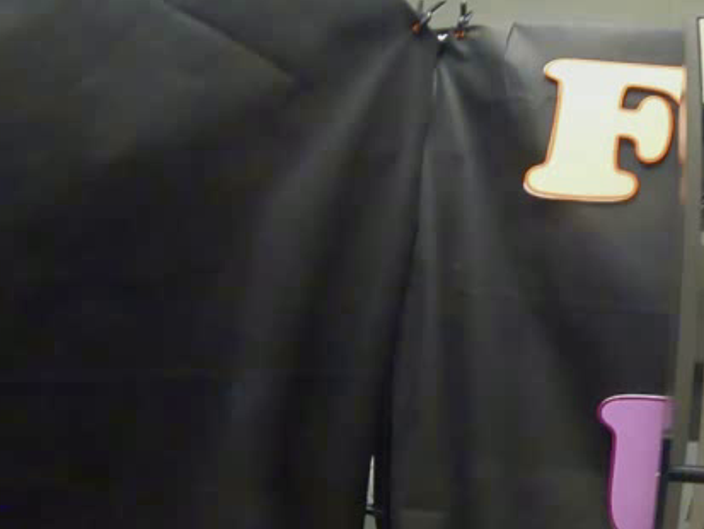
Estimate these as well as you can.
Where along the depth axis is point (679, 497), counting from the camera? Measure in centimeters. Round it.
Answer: 34 cm
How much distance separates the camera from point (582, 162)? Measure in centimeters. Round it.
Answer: 79 cm
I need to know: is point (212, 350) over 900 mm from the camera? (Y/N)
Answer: N
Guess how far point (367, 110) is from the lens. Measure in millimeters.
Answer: 765 mm
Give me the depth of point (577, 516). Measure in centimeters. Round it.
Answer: 67 cm
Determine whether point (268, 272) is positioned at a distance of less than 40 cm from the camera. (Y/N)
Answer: N
